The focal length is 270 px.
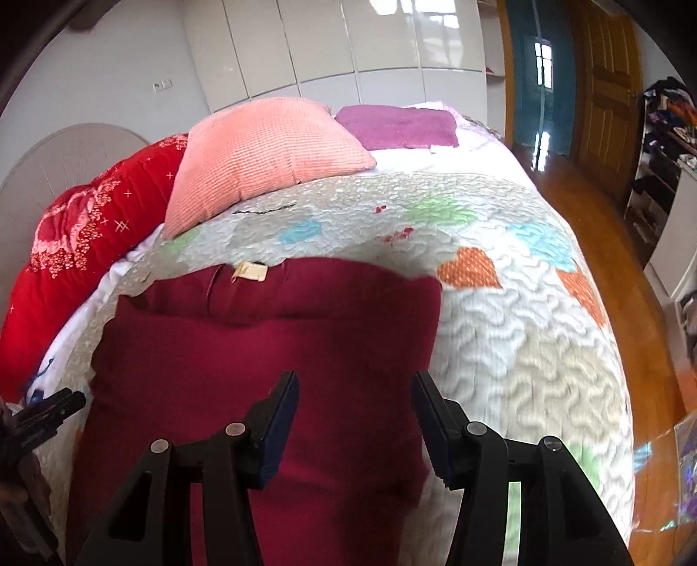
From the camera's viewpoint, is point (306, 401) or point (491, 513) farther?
point (306, 401)

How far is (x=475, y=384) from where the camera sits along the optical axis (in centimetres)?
16.8

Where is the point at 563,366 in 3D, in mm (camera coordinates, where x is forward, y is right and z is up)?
(156, 166, -46)

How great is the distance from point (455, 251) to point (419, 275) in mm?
50

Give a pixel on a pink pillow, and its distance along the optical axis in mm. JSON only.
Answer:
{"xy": [265, 153], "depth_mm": 385}

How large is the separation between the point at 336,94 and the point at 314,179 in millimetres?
1549

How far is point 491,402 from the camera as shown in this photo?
156 mm

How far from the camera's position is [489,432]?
70 millimetres

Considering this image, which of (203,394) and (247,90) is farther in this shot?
(247,90)

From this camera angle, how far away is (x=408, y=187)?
0.369 m

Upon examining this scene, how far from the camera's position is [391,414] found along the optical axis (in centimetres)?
14.7

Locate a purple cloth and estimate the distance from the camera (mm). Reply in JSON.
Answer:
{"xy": [400, 126], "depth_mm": 546}

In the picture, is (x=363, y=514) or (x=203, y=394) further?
(x=203, y=394)

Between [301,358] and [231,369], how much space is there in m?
0.058

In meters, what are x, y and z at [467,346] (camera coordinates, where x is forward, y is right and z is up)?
(0.187, 0.088, -0.029)

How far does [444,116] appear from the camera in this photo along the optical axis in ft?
1.955

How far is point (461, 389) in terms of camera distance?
6.64 inches

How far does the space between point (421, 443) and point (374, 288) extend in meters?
0.138

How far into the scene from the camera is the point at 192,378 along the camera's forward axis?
186 millimetres

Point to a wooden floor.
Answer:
(610, 244)
